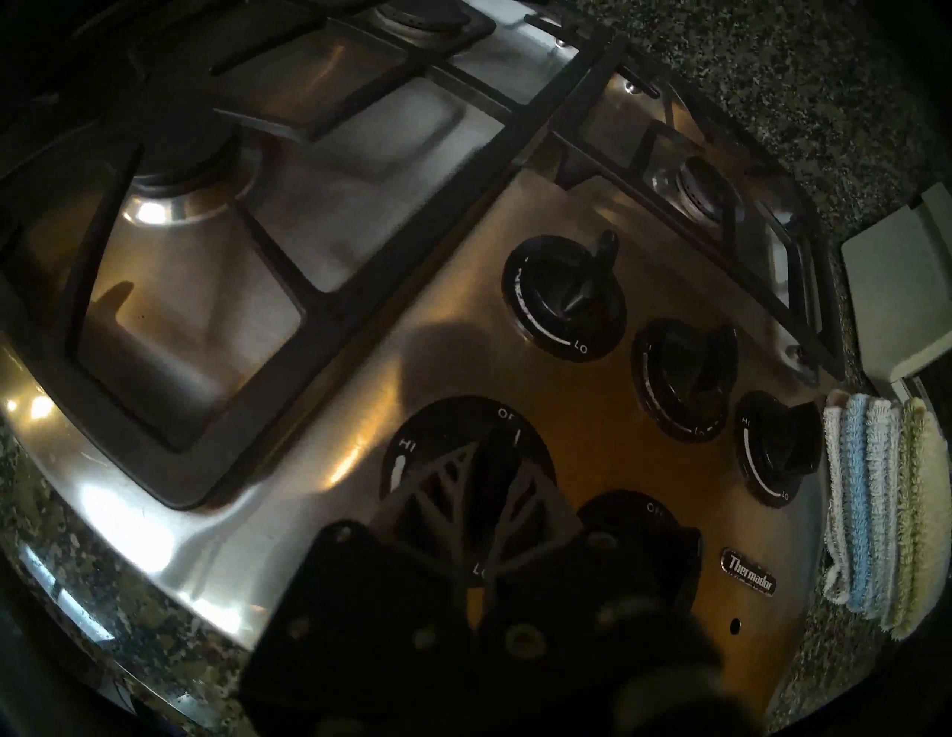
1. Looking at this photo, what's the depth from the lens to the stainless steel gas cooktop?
~159 mm
